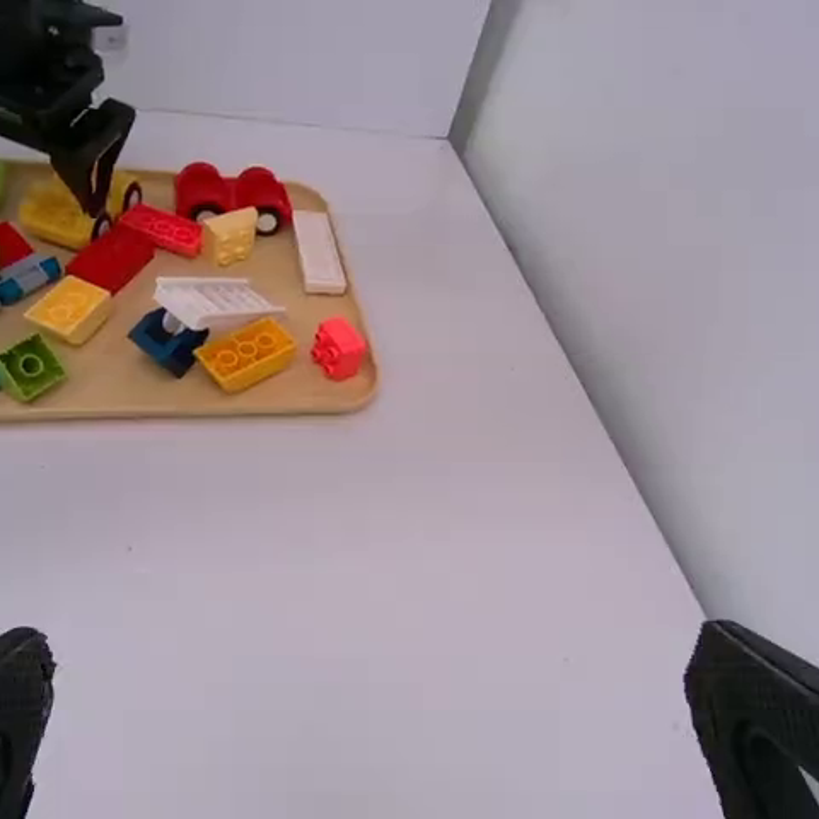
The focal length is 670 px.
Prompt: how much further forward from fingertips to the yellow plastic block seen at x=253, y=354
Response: 35.7 cm

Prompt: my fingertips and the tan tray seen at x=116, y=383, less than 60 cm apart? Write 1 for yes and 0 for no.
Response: 1

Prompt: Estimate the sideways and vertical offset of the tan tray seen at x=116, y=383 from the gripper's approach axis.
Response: 16.7 cm left, 9.6 cm down

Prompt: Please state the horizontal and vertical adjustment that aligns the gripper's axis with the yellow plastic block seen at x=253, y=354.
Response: 8.2 cm left, 8.7 cm down

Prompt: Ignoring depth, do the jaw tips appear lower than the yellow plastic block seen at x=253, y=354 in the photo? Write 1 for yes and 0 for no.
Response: 1

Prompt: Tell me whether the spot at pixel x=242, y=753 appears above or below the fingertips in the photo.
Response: below

